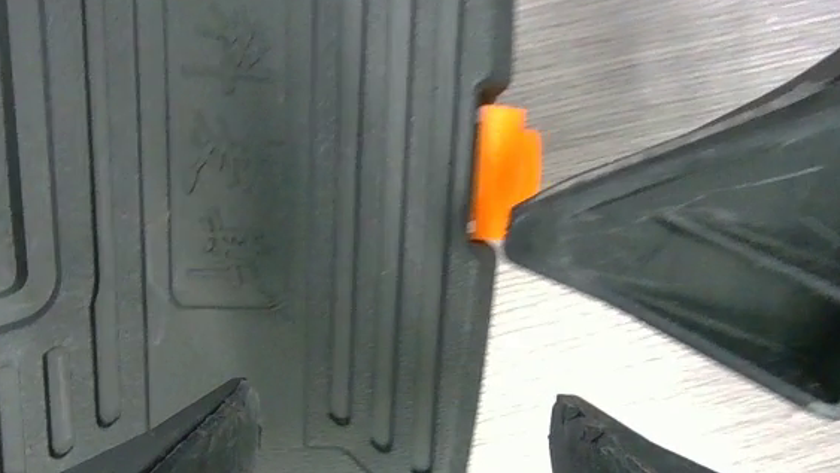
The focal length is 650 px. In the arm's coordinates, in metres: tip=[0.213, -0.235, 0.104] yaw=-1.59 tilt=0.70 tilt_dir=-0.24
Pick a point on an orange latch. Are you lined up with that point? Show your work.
Orange latch: at (511, 145)
Where the gripper would land if lowered straight down: (384, 371)
Gap right in the picture: about 0.035 m
Gap up in the picture: about 0.061 m
Picture right, in the arm's axes = (cos(yaw), sin(yaw)) = (cos(-1.59), sin(-1.59)) = (-0.019, -1.000)
Picture up, in the arm's axes = (-sin(yaw), cos(yaw)) = (1.000, -0.019)
Move = gap right * picture right + gap up * picture up = 0.035 * (-0.019, -1.000) + 0.061 * (1.000, -0.019) = (0.060, -0.036) m
Goal = tip + move = (0.213, -0.235) + (0.060, -0.036) = (0.273, -0.271) m
Length of the move = sqrt(0.060^2 + (-0.036)^2) = 0.070 m
Lined up (within 0.02 m)? 0.070 >= 0.02, so no
